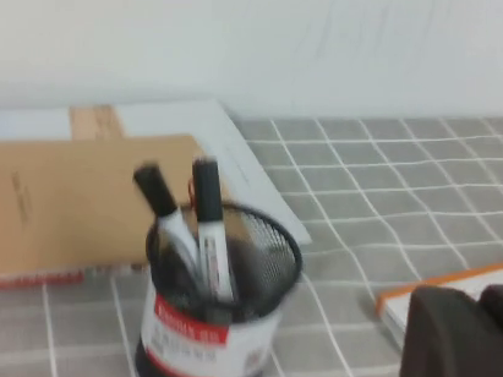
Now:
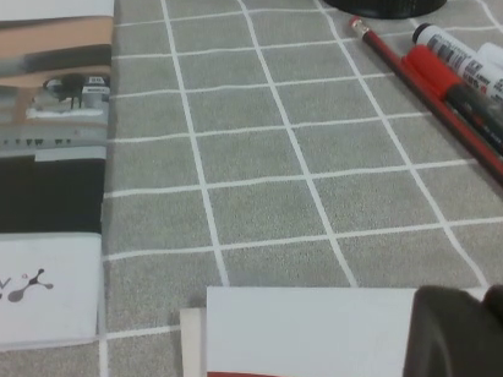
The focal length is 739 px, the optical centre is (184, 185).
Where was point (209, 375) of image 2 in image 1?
out of view
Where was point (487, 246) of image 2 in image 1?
out of view
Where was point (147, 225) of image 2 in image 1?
out of view
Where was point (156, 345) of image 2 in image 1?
out of view
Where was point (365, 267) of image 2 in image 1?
out of view
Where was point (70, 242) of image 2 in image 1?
out of view
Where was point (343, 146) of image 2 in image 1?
out of view
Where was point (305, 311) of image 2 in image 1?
out of view
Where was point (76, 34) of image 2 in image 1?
out of view
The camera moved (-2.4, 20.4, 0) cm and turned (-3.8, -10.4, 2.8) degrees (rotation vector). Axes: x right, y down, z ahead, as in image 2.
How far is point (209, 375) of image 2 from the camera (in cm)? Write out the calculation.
Same point in image 1: out of view, so can't triangulate
Depth ≈ 25.2 cm
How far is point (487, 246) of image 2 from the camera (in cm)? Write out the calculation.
Same point in image 1: out of view, so can't triangulate
Depth ≈ 30.0 cm
